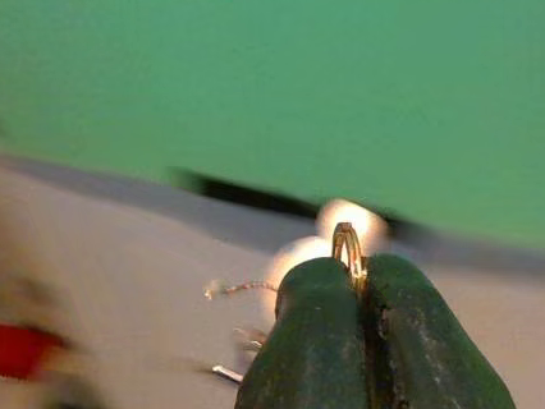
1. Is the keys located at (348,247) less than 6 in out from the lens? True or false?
true
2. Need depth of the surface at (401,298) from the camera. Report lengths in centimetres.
7.2 cm.
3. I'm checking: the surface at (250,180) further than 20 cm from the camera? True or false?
true
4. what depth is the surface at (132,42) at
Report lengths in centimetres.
It's about 33.2 cm away.
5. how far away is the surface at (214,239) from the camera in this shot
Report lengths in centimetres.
Its depth is about 40.0 cm.
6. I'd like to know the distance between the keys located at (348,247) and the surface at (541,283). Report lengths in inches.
Somewhere around 8.8 in.
